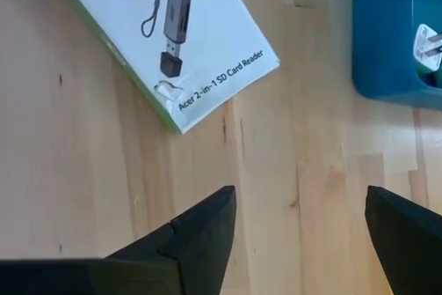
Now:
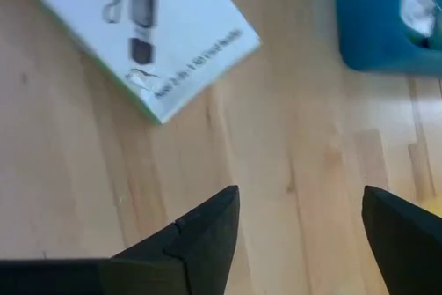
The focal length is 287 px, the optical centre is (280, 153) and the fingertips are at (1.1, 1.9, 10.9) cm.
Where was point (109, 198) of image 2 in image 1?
[125, 199]
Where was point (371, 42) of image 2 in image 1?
[382, 73]
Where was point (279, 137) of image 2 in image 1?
[289, 155]
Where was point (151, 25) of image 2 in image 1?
[181, 42]
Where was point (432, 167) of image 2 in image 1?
[430, 194]
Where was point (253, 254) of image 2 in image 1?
[253, 264]
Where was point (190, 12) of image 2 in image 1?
[218, 33]
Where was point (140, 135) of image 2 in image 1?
[160, 142]
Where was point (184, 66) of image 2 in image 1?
[209, 82]
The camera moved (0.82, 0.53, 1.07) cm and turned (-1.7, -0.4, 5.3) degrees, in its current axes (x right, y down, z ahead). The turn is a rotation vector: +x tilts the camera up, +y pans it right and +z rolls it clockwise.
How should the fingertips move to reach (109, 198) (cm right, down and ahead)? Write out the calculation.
In image 1: (125, 199)
Lens distortion: small
Corrected for the turn = (125, 199) rotated by (1.7, 0.4, -5.3) degrees = (133, 204)
Shift in x = 133 - 109 = 24 px
Pixels from centre = 133 - 280 = -147 px
Depth = (focal length * move right - pixels from centre * move ahead) / shift = (287 * 0.82 - (-147) * 1.07) / 24 = (235.34 - (-157.29)) / 24 = 392.63 / 24 = 16.4 cm
Right of the camera = (x - centre x) * depth / focal length = (109 - 280) * 16.4 / 287 = -9.8 cm
Down from the camera = (y - centre y) * depth / focal length = (198 - 153) * 16.4 / 287 = 2.6 cm
Offset = (right, down, depth) - fingertips = (-9.8, 2.6, 16.4) - (1.1, 1.9, 10.9) = (-10.9, 0.7, 5.5) cm
Between the fingers? no
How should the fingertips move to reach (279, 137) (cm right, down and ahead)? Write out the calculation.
In image 1: (289, 155)
Lens distortion: small, but the shift is too small to rely on once the turn is undone
Depth by eye ~ 20.4 cm
Right of the camera = (x - centre x) * depth / focal length = (279 - 280) * 20.4 / 287 = -0.1 cm
Down from the camera = (y - centre y) * depth / focal length = (137 - 153) * 20.4 / 287 = -1.1 cm
Offset = (right, down, depth) - fingertips = (-0.1, -1.1, 20.4) - (1.1, 1.9, 10.9) = (-1.2, -3.0, 9.5) cm
Between the fingers? no
